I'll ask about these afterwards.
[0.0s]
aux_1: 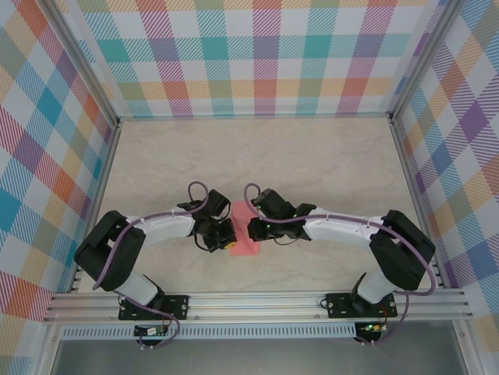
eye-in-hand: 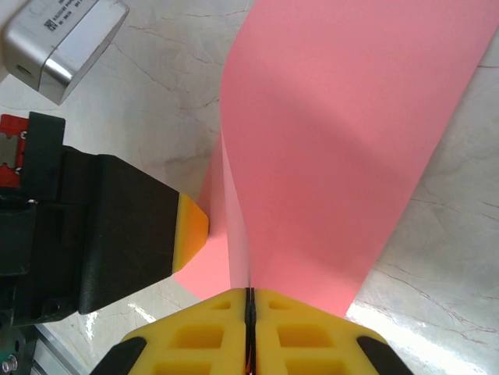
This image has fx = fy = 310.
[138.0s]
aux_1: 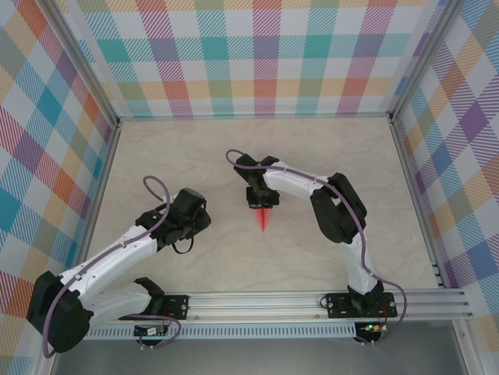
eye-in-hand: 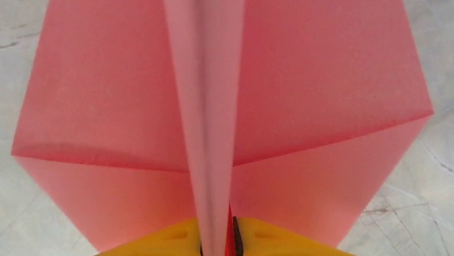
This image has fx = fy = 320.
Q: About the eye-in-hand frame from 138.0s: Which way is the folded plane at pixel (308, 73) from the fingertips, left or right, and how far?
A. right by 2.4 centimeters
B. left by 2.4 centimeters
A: A.
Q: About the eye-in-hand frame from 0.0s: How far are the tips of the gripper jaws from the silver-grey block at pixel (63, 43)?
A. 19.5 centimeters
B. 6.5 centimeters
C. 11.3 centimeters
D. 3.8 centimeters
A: C.
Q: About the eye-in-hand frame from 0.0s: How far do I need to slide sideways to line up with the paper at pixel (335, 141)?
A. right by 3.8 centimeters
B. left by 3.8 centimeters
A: A.
